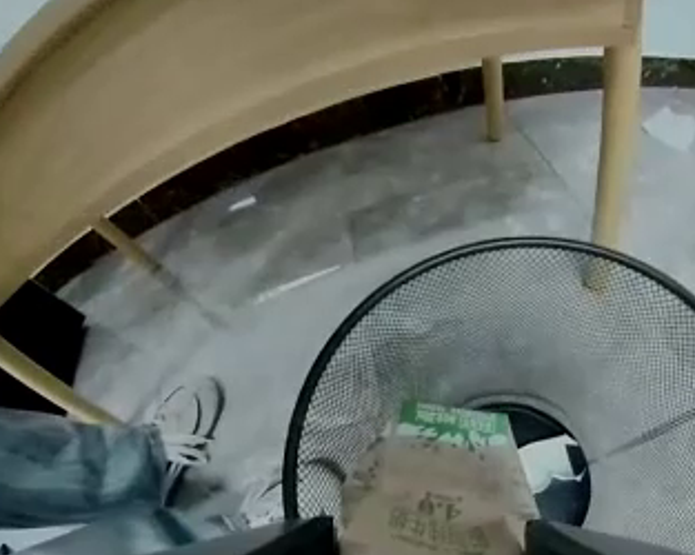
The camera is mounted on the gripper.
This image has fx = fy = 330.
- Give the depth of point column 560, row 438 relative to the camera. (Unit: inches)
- About 10.8 inches
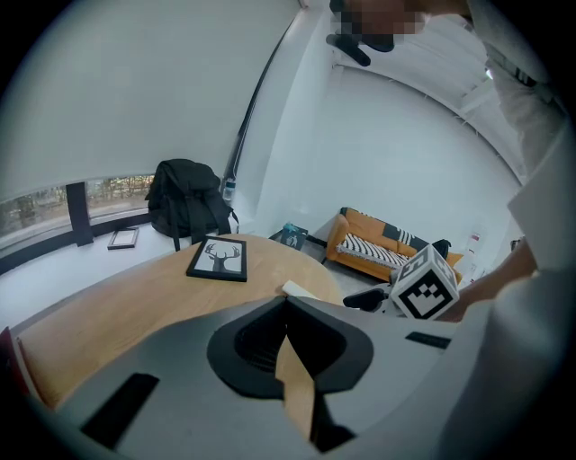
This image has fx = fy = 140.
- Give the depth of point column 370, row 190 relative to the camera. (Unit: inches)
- About 60.2 inches
